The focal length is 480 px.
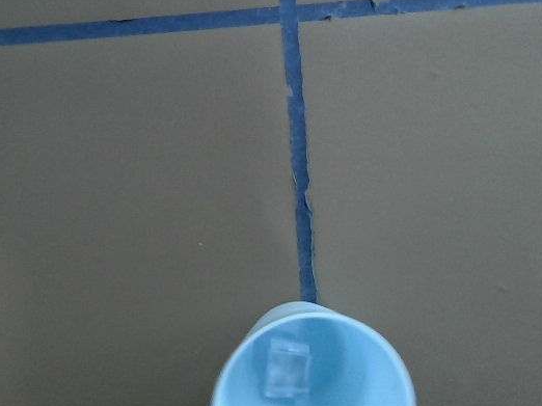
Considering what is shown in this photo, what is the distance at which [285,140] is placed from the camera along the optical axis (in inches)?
10.65

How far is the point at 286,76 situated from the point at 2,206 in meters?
0.177

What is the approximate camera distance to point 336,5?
27.1cm

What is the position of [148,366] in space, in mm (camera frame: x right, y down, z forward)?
(-68, 91, 269)

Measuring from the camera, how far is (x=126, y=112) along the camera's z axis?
27.1 cm

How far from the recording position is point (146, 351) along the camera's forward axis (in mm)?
269

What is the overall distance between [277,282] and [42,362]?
0.458 ft

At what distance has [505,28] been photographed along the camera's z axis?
0.271 m

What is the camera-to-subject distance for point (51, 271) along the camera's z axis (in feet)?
0.886

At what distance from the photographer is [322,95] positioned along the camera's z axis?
27.1 centimetres

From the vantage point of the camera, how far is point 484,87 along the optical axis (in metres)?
0.271

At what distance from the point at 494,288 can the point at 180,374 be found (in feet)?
0.594

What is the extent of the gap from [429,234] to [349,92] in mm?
91

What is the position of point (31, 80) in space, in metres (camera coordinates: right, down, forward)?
(-0.137, -0.070, 0.272)

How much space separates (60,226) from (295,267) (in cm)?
13.4

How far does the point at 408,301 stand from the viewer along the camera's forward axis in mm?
269

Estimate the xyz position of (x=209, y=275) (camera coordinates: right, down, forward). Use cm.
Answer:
(-3.5, 4.1, 27.0)

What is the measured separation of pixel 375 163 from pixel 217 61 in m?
0.106
